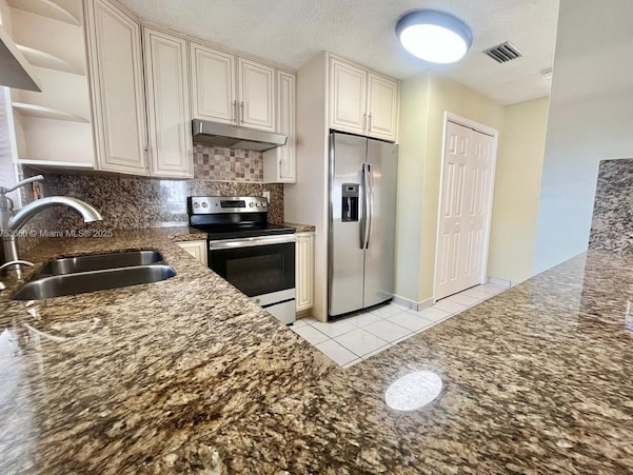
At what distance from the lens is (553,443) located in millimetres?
287

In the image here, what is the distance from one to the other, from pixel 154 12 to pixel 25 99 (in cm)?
101

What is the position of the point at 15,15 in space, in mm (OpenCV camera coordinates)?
(-1547, -1142, 1422)

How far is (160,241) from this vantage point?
177cm

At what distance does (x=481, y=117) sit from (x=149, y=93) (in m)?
3.43

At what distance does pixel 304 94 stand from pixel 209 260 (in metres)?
1.77

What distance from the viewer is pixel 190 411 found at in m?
0.38

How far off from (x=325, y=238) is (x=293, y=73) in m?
1.67

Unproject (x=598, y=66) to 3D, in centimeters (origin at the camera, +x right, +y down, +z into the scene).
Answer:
(135, -81, 129)

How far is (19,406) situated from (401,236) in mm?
2932

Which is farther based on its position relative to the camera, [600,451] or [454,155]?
[454,155]

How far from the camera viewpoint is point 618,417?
0.32 metres

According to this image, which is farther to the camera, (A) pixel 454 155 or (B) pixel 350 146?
(A) pixel 454 155

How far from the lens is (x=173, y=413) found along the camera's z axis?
1.23 ft

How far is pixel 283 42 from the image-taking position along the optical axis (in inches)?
87.2

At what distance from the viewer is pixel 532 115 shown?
11.0 ft

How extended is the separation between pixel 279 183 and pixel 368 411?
111 inches

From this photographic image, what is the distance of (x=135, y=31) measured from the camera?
193 centimetres

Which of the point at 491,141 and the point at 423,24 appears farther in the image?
the point at 491,141

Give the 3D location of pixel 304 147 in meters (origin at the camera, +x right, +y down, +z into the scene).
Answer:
(-0.11, -0.87, 2.68)

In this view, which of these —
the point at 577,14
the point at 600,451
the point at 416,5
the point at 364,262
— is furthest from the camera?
the point at 364,262

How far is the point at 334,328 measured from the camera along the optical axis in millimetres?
2587

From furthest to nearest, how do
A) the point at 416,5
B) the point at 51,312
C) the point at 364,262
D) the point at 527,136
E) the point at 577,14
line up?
the point at 527,136, the point at 364,262, the point at 416,5, the point at 577,14, the point at 51,312
